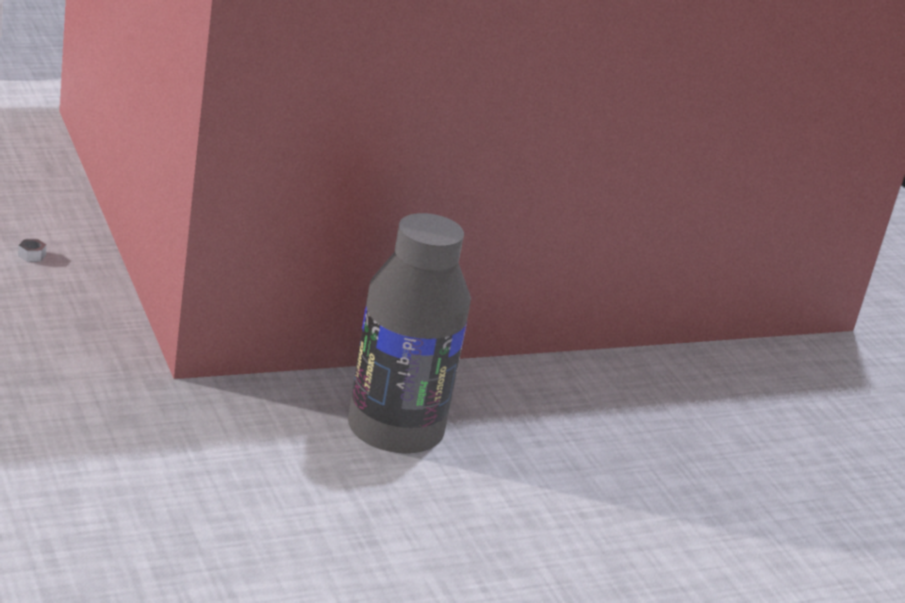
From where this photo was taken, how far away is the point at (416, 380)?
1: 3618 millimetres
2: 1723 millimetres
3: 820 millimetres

3

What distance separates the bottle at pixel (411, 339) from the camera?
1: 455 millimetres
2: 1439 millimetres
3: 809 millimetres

3

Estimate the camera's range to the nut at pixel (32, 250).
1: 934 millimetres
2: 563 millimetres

1

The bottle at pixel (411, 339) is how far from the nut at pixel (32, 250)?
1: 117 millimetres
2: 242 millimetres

2

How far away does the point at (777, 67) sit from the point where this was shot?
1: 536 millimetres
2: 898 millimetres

2

